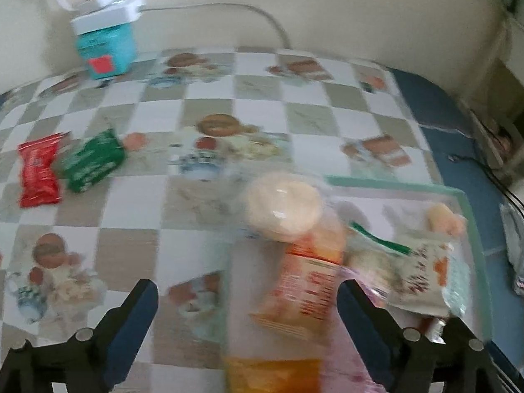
In this image, is the round pale bun at (284, 205) narrower than 30 millimetres? Format: JSON
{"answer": false}
Need depth of the green packet at (93, 159) from the camera. Give it in mm. Format: JSON
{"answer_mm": 235}
Now determine: the red packet at (39, 170) or the round pale bun at (284, 205), which is farther from the camera? Format: JSON
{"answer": "red packet"}
